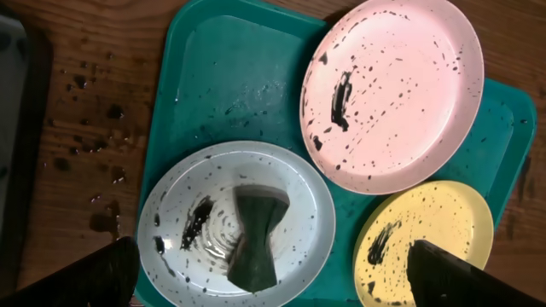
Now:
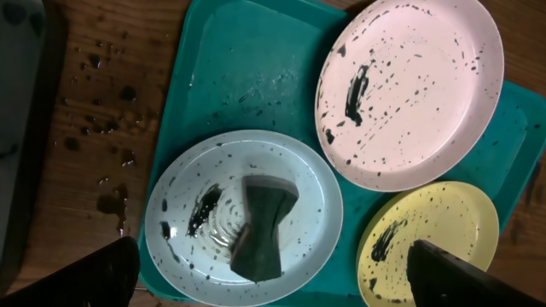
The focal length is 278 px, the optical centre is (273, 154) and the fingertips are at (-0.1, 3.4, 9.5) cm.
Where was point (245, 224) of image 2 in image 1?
[240, 234]
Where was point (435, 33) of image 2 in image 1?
[414, 37]
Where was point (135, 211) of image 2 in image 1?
[128, 227]
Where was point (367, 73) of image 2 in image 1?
[350, 79]
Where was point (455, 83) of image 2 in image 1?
[438, 84]
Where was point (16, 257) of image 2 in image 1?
[10, 280]
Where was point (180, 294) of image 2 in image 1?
out of view
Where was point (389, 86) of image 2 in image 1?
[373, 90]
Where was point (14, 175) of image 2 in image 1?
[3, 198]
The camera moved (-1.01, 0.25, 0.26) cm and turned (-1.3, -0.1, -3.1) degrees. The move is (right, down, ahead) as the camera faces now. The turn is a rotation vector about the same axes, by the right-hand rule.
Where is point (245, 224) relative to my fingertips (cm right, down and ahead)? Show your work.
Same point in image 1: (240, 234)
Lens distortion: small
Without the rotation = (240, 234) rotated by (1.3, 0.1, 3.1) degrees = (237, 225)
Disparity in x = 237 − 245 = -8 px, too small to triangulate
Depth by eye ≈ 28.0 cm
Right of the camera = (x − centre x) × depth / focal length = (245 − 273) × 28.0 / 278 = -2.8 cm
Down from the camera = (y − centre y) × depth / focal length = (224 − 154) × 28.0 / 278 = 7.1 cm
Offset = (right, down, depth) − fingertips = (-2.8, 7.1, 28.0) − (-0.1, 3.4, 9.5) = (-2.7, 3.7, 18.5) cm
Between the fingers? no
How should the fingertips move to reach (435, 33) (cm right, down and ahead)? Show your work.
Same point in image 1: (414, 37)
Lens distortion: small
Without the rotation = (414, 37) rotated by (1.3, 0.1, 3.1) degrees = (422, 37)
Disparity in x = 422 − 435 = -13 px
Pixels from centre = 422 − 273 = 149 px
Depth = (focal length × move right − pixels from centre × move ahead) / disparity = (278 × (-1.01) − 149 × 0.26) / (-13) = (-280.78 − 38.74) / (-13) = -319.52 / (-13) = 24.6 cm
Right of the camera ≈ 14.5 cm
Down from the camera ≈ -10.8 cm
Offset = (right, down, depth) − fingertips = (14.5, -10.8, 24.6) − (-0.1, 3.4, 9.5) = (14.6, -14.2, 15.1) cm
Between the fingers? no
